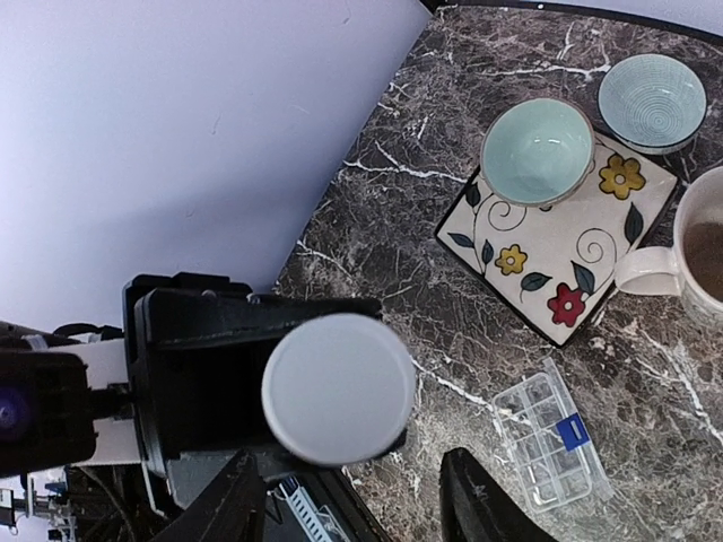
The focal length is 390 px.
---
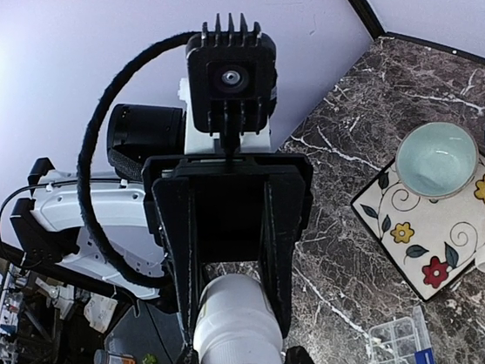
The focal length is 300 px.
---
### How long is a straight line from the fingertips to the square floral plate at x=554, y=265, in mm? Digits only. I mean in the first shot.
332

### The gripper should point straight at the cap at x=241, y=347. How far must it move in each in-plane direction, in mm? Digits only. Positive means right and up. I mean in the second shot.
-1, +15

